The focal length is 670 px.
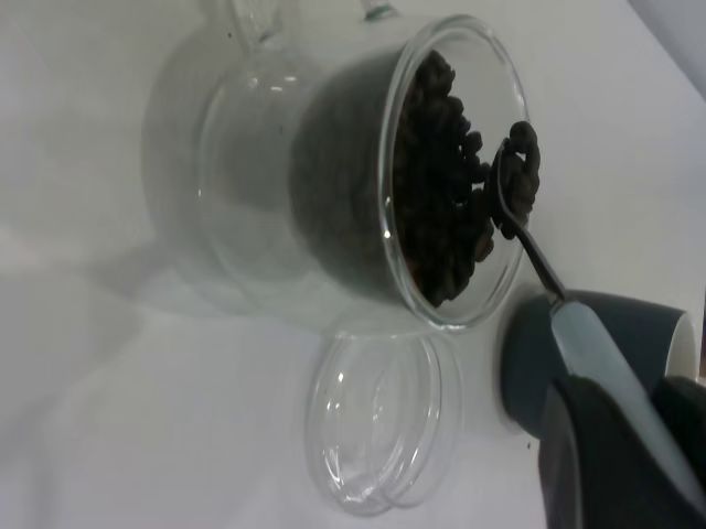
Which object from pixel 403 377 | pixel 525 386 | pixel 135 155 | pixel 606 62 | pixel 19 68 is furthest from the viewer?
pixel 606 62

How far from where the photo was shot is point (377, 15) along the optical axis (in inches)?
11.80

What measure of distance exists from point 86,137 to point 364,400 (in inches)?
6.58

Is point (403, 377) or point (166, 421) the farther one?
point (403, 377)

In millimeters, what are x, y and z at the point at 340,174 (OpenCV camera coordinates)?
(-6, -27, 186)

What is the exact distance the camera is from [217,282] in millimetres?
235

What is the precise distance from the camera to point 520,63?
1.349 ft

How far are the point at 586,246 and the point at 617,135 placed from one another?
108mm

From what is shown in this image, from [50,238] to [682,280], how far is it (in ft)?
2.339

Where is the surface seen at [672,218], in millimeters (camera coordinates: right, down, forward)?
(321, -55, 702)

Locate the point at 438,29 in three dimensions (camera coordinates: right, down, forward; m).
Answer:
(0.020, -0.064, 0.177)

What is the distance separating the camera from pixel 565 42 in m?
0.463

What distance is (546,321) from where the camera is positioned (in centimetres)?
39.2

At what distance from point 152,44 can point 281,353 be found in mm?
119

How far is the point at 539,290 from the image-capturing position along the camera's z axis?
448 millimetres

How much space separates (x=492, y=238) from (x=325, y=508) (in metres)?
0.143

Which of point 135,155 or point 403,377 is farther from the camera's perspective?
point 403,377

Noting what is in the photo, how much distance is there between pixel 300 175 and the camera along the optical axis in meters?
0.204

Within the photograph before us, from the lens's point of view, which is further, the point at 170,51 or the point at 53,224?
the point at 170,51

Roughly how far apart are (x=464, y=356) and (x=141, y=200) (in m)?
0.221

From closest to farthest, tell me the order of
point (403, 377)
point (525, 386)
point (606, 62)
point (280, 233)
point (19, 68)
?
1. point (19, 68)
2. point (280, 233)
3. point (403, 377)
4. point (525, 386)
5. point (606, 62)

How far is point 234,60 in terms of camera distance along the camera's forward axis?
0.773ft

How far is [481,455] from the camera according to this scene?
39.9 cm
